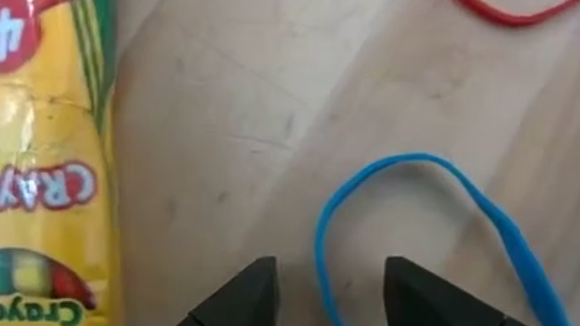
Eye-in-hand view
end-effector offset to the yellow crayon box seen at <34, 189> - Left by 5.4 centimetres; up by 2.8 centimetres; back by 2.1 centimetres.
